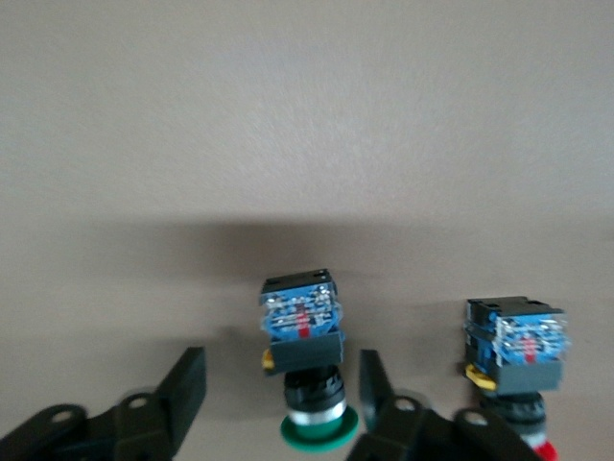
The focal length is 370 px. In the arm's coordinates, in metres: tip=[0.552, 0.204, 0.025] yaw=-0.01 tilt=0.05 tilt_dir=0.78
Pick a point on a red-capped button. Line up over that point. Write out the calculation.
Red-capped button: pixel (514, 354)
Going straight down, the gripper lands at: (285, 362)
Offset right in the image ≈ 0.107 m
Offset up in the image ≈ 0.000 m
Image right, in the arm's axes = (cos(yaw), sin(yaw)) = (cos(-0.01), sin(-0.01)) = (1.000, -0.010)
Image up, in the arm's axes = (-sin(yaw), cos(yaw)) = (0.010, 1.000)
Move = offset right · image right + offset up · image up = 0.107 · (1.000, -0.010) + 0.000 · (0.010, 1.000) = (0.107, -0.001) m
Goal = tip + move = (0.552, 0.204) + (0.107, -0.001) = (0.659, 0.203) m
Length of the move = √(0.107² + (-0.001)²) = 0.107 m
Lined up to begin with (within 0.02 m)? 0.107 ≥ 0.02, so no
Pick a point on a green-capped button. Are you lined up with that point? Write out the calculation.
Green-capped button: pixel (307, 369)
Going straight down, the gripper lands at: (285, 362)
Offset right in the image ≈ 0.011 m
Offset up in the image ≈ -0.006 m
Image right, in the arm's axes = (cos(yaw), sin(yaw)) = (cos(-0.01), sin(-0.01)) = (1.000, -0.010)
Image up, in the arm's axes = (-sin(yaw), cos(yaw)) = (0.010, 1.000)
Move = offset right · image right + offset up · image up = 0.011 · (1.000, -0.010) + (-0.006) · (0.010, 1.000) = (0.011, -0.006) m
Goal = tip + move = (0.552, 0.204) + (0.011, -0.006) = (0.563, 0.198) m
Length of the move = √(0.011² + (-0.006)²) = 0.013 m
Lined up (within 0.02 m)? 0.013 < 0.02, so yes
